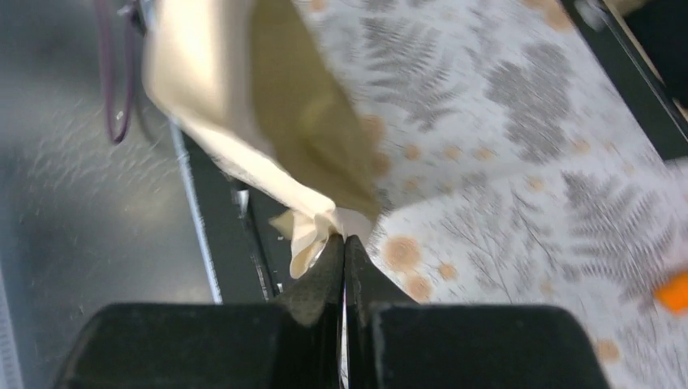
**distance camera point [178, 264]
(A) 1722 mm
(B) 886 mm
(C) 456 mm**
C

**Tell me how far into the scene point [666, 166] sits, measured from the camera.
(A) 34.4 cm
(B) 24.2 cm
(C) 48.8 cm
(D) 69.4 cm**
A

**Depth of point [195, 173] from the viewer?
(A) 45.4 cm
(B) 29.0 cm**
A

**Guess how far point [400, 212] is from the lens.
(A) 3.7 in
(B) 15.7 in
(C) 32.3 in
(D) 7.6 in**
B

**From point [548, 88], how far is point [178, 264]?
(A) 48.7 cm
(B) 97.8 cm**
A

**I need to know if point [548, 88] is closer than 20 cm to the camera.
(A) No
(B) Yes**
A

